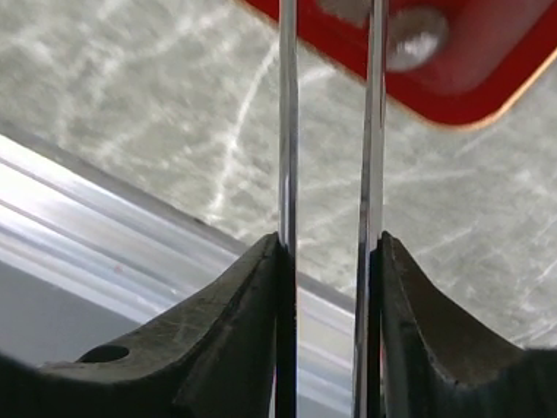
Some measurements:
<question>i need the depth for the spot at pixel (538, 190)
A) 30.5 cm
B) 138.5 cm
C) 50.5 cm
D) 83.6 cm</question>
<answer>A</answer>
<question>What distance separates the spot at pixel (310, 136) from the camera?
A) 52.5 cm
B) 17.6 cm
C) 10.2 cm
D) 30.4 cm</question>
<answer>D</answer>
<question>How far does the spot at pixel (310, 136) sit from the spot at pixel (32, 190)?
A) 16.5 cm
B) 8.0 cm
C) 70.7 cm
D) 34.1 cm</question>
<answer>A</answer>
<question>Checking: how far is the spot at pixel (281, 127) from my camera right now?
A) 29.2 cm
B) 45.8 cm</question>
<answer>A</answer>
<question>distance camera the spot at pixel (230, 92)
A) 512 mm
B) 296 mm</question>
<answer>B</answer>
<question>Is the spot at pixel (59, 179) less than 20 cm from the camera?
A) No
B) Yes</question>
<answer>A</answer>
